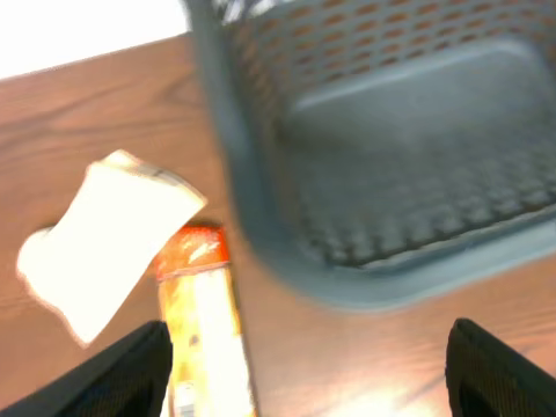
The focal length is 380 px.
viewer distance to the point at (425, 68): 18.9 inches.
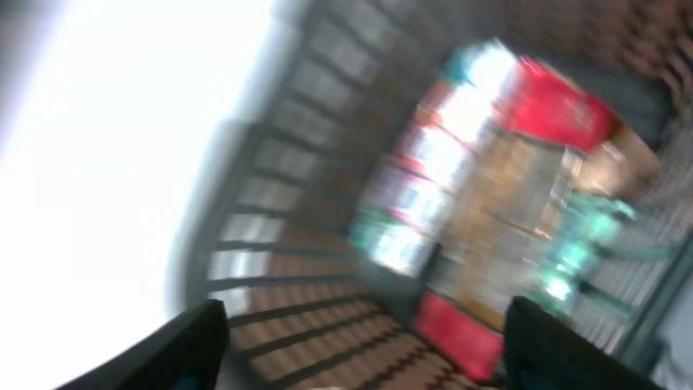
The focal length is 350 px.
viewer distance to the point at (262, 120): 12.5 inches.
